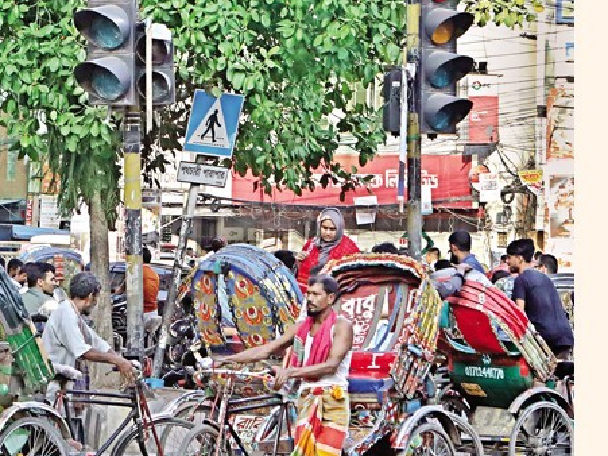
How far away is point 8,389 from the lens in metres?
15.5

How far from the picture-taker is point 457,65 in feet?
51.9

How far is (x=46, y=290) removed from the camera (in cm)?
1933

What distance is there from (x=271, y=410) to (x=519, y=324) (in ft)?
8.25

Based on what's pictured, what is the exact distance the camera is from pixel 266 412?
602 inches

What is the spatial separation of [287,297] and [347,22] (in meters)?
1.82

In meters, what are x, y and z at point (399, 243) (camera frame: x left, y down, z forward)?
(-0.56, 0.09, 18.37)

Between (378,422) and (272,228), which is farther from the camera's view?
(272,228)

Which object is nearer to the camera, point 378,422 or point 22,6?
point 378,422

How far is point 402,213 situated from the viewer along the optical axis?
18372 millimetres

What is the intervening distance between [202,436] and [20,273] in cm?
792

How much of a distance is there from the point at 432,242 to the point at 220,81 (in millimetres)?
1932

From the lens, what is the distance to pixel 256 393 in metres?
15.2

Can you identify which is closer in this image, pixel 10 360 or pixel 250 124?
pixel 10 360

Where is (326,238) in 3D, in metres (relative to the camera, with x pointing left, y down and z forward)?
(-0.14, 0.06, 19.46)

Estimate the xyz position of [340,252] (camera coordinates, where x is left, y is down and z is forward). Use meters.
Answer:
(-0.22, 0.15, 19.09)

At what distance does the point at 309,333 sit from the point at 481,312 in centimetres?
285

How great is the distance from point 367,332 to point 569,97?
173cm

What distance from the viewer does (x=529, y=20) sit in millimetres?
17213

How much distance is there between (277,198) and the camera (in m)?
20.7

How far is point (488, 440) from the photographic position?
17789 mm
